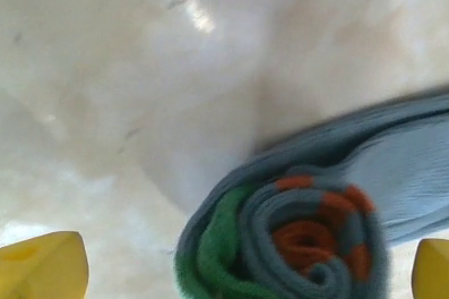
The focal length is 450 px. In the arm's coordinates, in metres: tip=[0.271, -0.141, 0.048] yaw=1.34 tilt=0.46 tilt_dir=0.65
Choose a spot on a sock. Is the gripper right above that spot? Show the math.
Sock: at (281, 262)
Spot straight below the gripper: (248, 251)
Gap right in the picture ≈ 0.006 m
Gap up in the picture ≈ -0.003 m
Picture right, in the arm's axes = (cos(yaw), sin(yaw)) = (cos(1.34), sin(1.34)) = (0.229, 0.973)
Picture up, in the arm's axes = (-sin(yaw), cos(yaw)) = (-0.973, 0.229)
Move = gap right × picture right + gap up × picture up = 0.006 × (0.229, 0.973) + (-0.003) × (-0.973, 0.229) = (0.004, 0.005) m
Goal = tip + move = (0.271, -0.141) + (0.004, 0.005) = (0.275, -0.136) m
Length of the move = √(0.004² + 0.005²) = 0.006 m
Lined up (within 0.02 m)? 0.006 < 0.02, so yes
